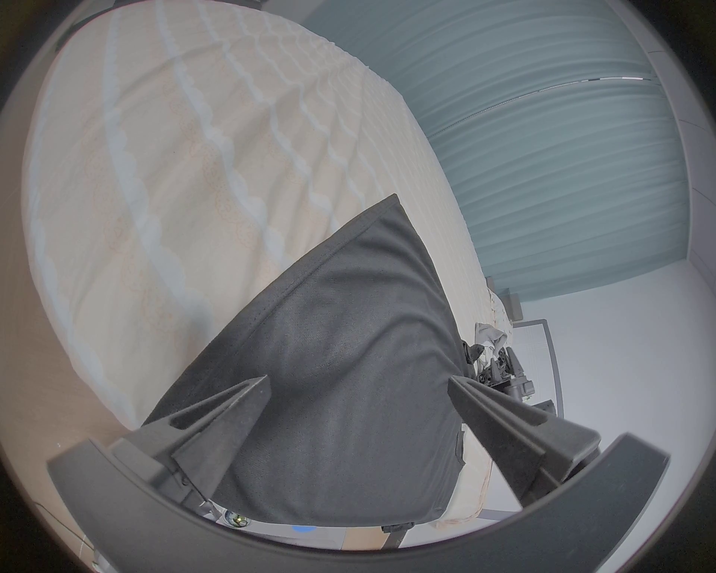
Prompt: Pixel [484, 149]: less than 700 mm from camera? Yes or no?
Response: no

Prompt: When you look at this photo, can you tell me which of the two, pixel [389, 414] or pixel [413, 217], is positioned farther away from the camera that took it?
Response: pixel [413, 217]

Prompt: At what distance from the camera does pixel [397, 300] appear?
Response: about 260 mm

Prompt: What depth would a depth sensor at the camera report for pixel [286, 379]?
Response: about 125 mm

